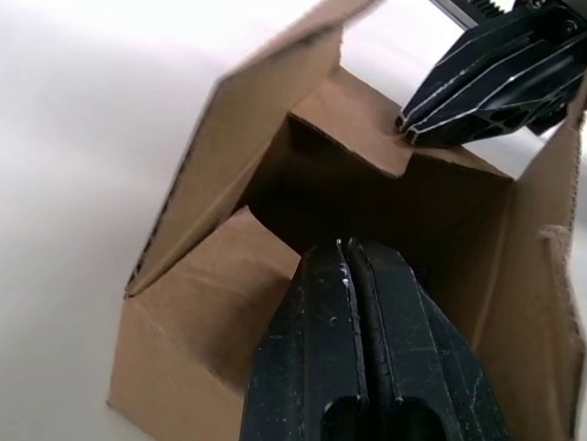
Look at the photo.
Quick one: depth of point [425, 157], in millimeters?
The camera is 130 mm from point [425, 157].
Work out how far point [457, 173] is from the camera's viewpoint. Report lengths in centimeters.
About 13.6 cm from the camera.
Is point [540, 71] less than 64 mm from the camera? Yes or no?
No
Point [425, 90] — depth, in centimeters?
12.8 cm or so.
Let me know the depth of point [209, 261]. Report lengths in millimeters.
94 mm from the camera.
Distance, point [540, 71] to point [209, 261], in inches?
They're about 4.3 in apart.
